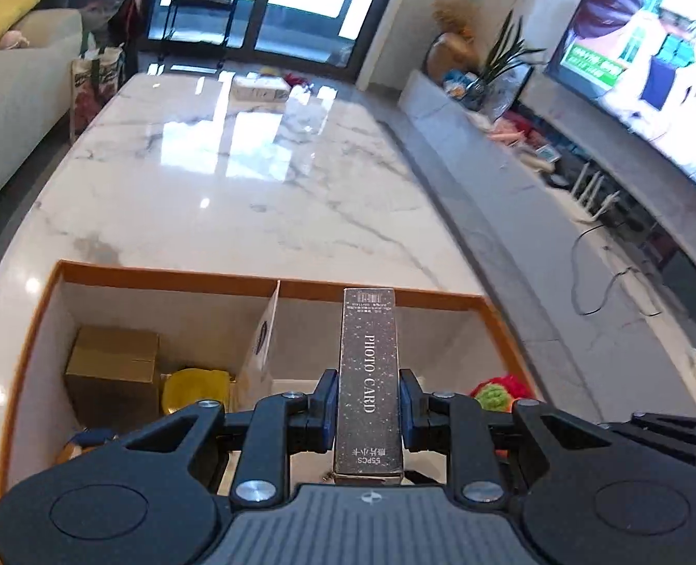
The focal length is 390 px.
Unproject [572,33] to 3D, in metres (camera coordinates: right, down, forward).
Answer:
(0.957, -1.098, 1.214)

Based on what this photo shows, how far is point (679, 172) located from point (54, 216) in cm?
157.3

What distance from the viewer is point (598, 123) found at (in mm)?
1245

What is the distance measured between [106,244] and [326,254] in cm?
24.6

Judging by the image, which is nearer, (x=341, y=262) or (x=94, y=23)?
(x=341, y=262)

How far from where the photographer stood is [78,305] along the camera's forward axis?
19.5cm

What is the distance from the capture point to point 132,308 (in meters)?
0.210

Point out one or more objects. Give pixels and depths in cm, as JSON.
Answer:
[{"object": "white divider", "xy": [264, 339], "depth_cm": 20.8}, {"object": "tan carton", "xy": [114, 375], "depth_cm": 19.2}, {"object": "orange-rimmed cardboard box", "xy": [275, 284], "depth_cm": 22.4}, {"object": "dark photo card box", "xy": [368, 375], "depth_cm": 12.6}]

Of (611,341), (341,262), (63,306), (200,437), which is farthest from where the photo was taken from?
(611,341)

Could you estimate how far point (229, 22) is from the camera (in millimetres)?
1903

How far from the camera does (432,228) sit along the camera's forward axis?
560mm

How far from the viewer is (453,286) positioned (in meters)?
0.471

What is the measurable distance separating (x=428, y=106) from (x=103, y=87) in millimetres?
1720

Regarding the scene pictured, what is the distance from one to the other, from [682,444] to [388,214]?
473 mm

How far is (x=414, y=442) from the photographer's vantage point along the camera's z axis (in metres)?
0.095

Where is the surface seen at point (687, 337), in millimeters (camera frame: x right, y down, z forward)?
(1086, 176, 877)

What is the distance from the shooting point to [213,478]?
0.077 meters

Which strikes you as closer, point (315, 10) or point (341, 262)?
point (341, 262)
